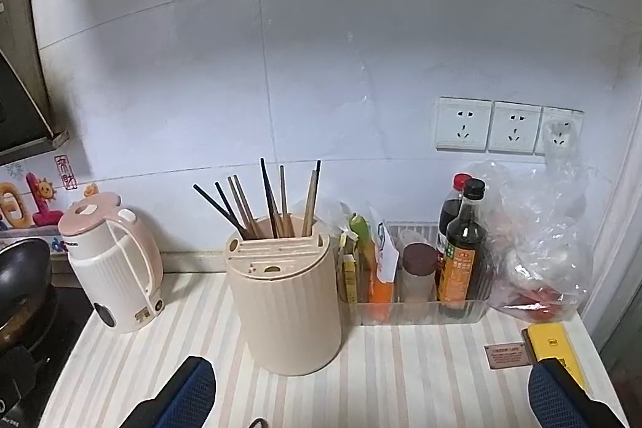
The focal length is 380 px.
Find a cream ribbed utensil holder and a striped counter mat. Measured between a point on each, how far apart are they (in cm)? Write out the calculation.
Cream ribbed utensil holder: pixel (285, 308), depth ~ 47.2 cm
Striped counter mat: pixel (424, 406), depth ~ 53.3 cm
Gap in the image plane ~ 24.5 cm
Depth gap = 53.3 - 47.2 = 6.1 cm
Straight-line distance = sqrt(gap in the image plane**2 + depth gap**2) = sqrt(24.5**2 + 6.1**2) = 25.2 cm
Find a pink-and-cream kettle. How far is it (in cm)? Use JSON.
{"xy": [112, 261], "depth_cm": 52.7}
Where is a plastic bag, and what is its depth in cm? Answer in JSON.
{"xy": [540, 240], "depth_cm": 58.9}
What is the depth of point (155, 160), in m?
0.59
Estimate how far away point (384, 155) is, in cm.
61.5
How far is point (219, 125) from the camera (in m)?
0.56
